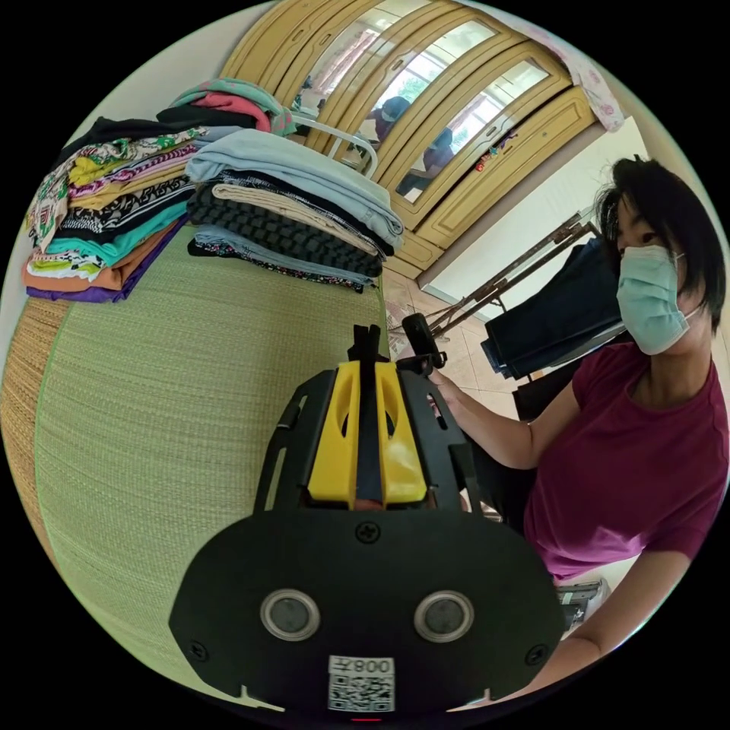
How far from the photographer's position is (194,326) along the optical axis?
1.114 ft

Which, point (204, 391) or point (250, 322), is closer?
point (204, 391)

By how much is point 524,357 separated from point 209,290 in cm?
133.3

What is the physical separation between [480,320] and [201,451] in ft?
9.94

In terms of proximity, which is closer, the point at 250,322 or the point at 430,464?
the point at 430,464

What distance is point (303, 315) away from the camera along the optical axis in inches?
18.71

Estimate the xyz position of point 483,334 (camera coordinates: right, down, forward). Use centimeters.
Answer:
(146.5, -48.2, 246.4)

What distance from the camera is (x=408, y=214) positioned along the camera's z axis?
1.37 meters

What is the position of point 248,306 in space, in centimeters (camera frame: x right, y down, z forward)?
(-26.6, -14.8, 41.6)

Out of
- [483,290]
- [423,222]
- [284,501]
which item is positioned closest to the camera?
[284,501]

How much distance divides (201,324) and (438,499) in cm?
48.4

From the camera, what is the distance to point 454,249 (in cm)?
175.7

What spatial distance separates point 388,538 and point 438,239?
83.21 inches

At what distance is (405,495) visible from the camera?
2.44 inches

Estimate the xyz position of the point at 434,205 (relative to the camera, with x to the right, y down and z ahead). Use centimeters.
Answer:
(51.6, -129.5, 130.9)

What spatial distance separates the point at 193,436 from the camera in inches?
10.97

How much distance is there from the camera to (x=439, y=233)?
1577 mm

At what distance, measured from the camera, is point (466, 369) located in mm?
2032

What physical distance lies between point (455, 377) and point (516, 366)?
876mm

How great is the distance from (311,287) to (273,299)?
0.11 metres

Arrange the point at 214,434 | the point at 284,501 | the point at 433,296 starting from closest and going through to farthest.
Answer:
the point at 284,501, the point at 214,434, the point at 433,296

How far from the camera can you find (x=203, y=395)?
0.31 m
